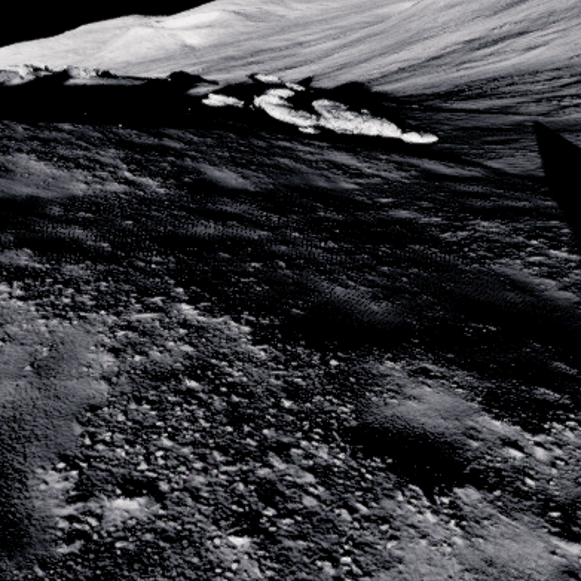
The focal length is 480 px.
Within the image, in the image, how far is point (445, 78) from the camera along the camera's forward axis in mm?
29997

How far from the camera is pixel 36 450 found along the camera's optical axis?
108 inches

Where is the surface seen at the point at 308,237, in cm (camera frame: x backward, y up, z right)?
(-566, 67, 21)

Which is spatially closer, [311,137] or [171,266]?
[171,266]

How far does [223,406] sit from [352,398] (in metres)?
0.83

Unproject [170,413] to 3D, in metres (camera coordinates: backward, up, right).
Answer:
(-3.00, -0.73, -0.73)

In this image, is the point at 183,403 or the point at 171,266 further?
the point at 171,266

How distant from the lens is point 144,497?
2.54 metres

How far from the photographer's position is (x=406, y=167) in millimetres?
9077

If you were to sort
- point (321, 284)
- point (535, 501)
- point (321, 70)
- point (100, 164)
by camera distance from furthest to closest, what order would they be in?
1. point (321, 70)
2. point (100, 164)
3. point (321, 284)
4. point (535, 501)

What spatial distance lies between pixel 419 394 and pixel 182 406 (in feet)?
5.05

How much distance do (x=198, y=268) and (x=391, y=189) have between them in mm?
4450

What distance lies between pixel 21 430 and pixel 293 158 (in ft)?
23.9

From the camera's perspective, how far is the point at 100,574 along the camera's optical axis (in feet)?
7.30

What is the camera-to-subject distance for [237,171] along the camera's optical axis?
25.8 feet

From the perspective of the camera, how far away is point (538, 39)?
30.7m

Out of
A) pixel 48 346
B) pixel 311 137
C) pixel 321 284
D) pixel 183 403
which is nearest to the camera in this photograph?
pixel 183 403

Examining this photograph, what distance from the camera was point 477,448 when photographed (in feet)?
9.51

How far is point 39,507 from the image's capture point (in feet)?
8.08

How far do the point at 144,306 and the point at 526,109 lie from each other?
677 inches

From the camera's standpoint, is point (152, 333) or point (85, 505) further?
point (152, 333)

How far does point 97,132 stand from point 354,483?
828cm

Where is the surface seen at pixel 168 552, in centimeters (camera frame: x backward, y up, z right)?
(-232, -116, -55)
